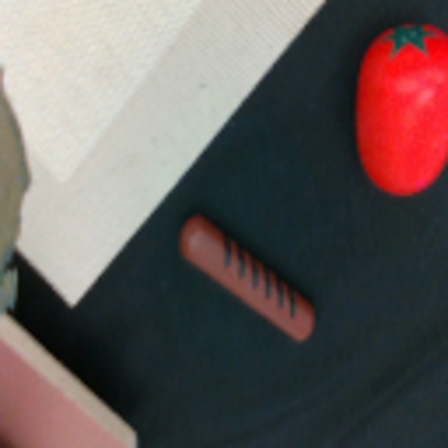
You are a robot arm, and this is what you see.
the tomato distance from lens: 248 mm.
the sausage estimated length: 114 mm.
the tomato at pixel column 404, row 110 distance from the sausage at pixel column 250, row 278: 122 mm.
